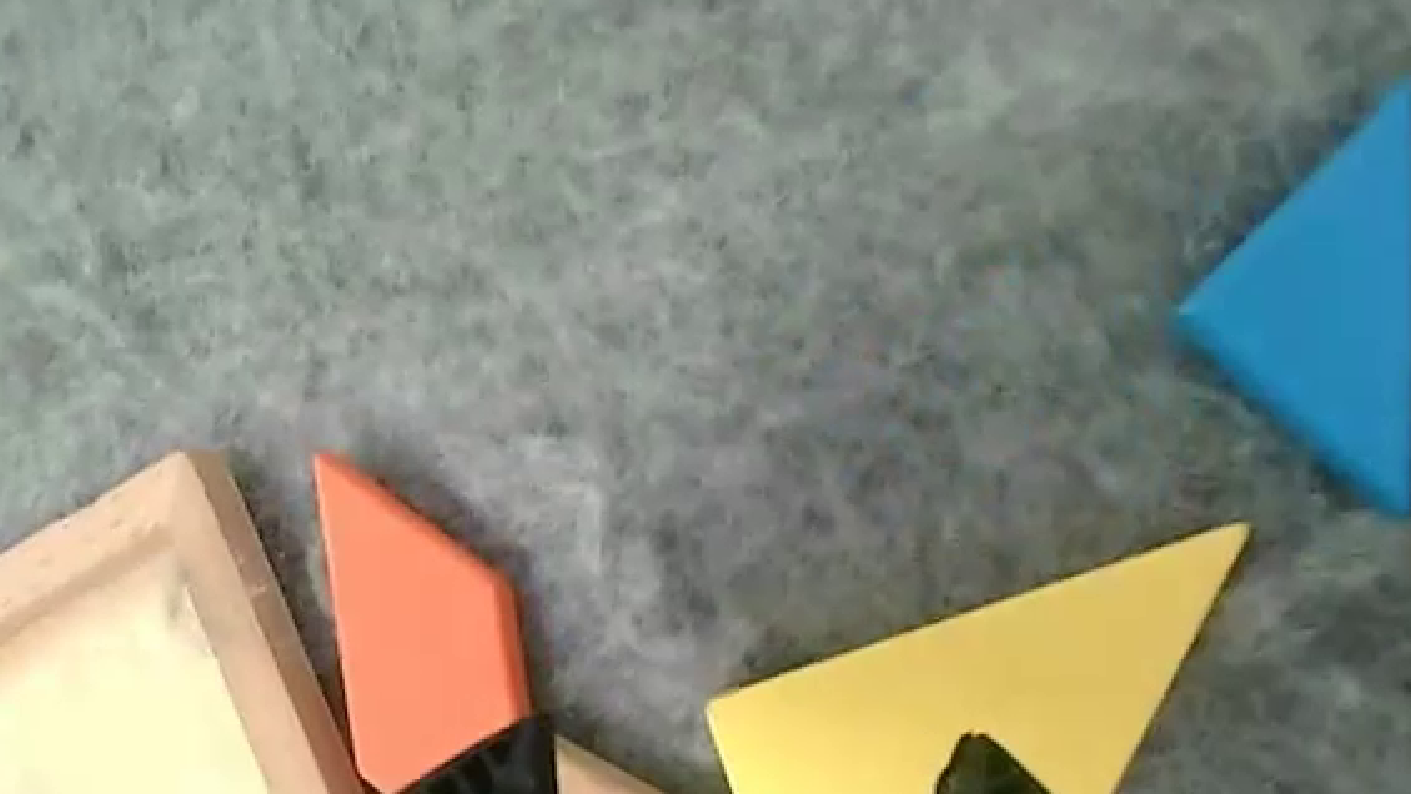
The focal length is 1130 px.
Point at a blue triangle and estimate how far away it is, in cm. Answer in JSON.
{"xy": [1332, 308], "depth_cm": 12.7}
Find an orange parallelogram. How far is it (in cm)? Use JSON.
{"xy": [415, 630], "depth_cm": 16.5}
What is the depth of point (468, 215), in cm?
16.9
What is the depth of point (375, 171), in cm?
17.4
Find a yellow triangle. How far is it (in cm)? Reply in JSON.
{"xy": [920, 705], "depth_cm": 14.6}
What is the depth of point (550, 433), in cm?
16.6
